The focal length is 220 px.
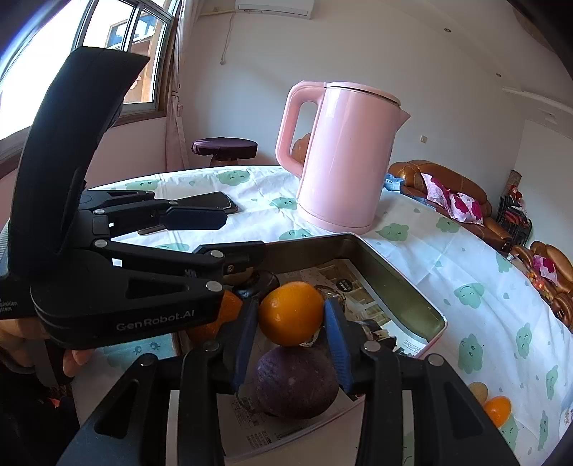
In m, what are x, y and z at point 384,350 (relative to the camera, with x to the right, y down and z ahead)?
(0.037, 0.040, 0.073)

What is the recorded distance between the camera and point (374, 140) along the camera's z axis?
266mm

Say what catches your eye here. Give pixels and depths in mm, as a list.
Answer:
- purple fruit [295, 382]: 95 mm

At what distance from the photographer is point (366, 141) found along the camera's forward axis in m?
0.267

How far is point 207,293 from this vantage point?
8.2 centimetres

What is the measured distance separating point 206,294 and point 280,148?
32.0cm

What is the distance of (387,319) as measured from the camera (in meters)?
0.199

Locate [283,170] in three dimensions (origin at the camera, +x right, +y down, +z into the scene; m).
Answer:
(-0.014, -0.169, 0.468)

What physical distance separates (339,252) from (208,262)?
0.593 ft

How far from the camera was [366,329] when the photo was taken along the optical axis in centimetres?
14.0

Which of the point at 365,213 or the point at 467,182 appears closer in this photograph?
the point at 365,213

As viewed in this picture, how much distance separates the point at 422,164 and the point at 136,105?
9.968ft

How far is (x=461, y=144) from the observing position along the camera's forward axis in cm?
216.3

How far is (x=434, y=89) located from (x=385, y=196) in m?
2.847

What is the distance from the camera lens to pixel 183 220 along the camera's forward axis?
151 millimetres

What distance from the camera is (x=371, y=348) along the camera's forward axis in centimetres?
7.4

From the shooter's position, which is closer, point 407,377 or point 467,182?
point 407,377
